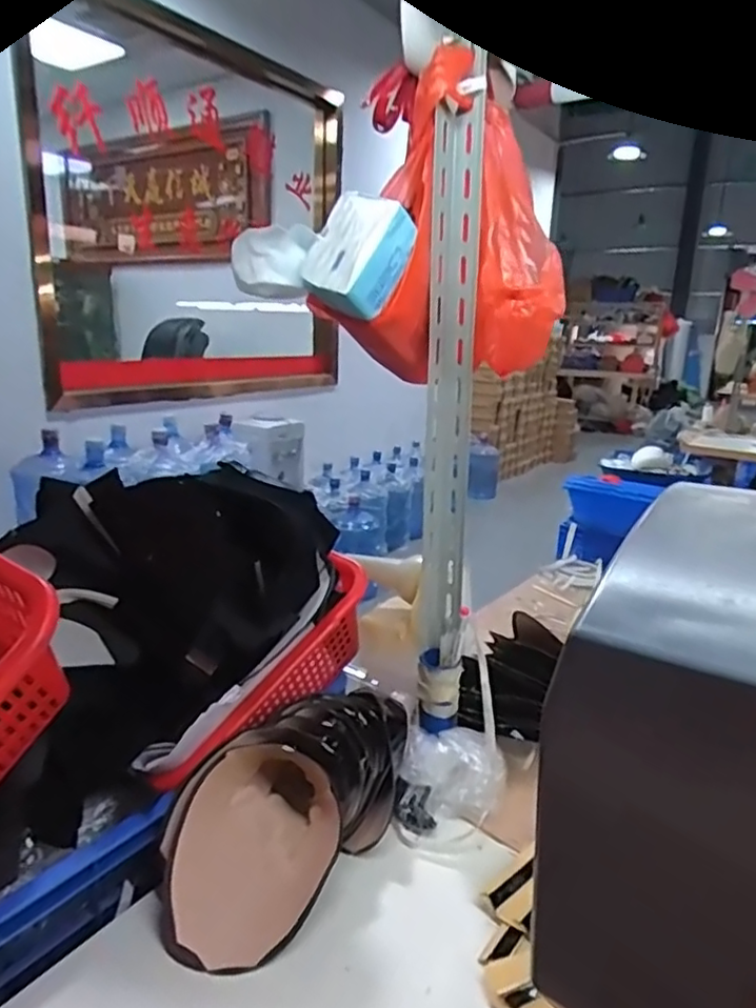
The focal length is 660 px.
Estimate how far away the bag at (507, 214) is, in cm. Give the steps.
Endpoints: (426, 69), (426, 382)
Actual span ≈ 28.1 cm
Span in the image = 382 - 69 = 313 px
Depth = focal length * actual span / span in the image = 660 * 28.1 / 313 = 59.3 cm
